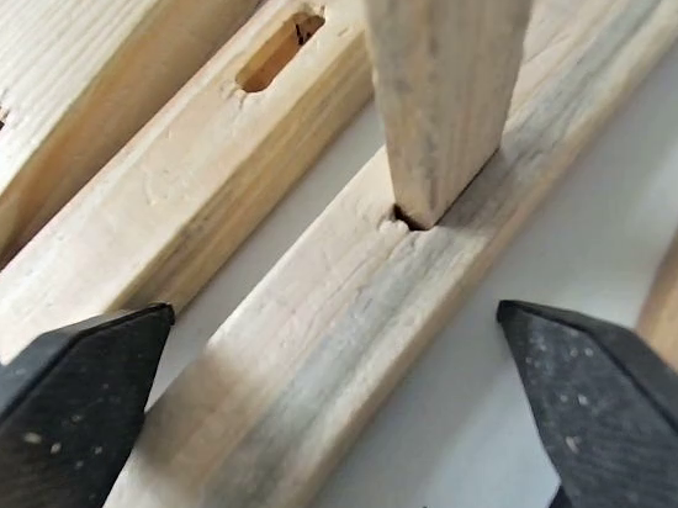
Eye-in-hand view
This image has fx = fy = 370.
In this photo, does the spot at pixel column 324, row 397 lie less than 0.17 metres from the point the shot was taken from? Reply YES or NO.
YES
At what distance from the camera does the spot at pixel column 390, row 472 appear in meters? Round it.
approx. 0.08 metres
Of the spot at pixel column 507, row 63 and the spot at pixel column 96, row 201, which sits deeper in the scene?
the spot at pixel column 96, row 201
